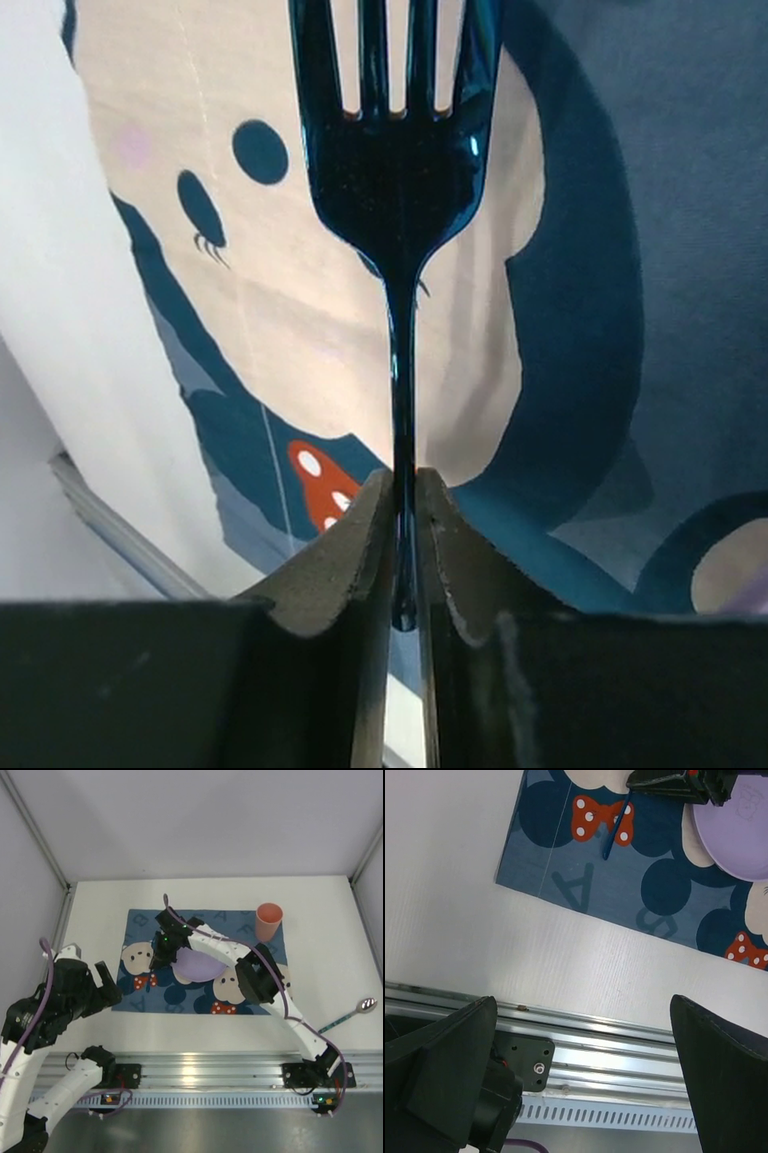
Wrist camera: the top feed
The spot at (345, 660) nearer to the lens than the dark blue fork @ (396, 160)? yes
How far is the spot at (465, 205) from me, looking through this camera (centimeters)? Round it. roughly 9 centimeters
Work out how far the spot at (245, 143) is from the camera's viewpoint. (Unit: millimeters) roughly 131 millimeters
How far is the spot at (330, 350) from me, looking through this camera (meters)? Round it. roughly 0.15 meters
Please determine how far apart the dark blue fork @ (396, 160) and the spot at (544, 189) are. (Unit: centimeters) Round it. roughly 2 centimeters
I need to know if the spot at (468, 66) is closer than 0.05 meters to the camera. no
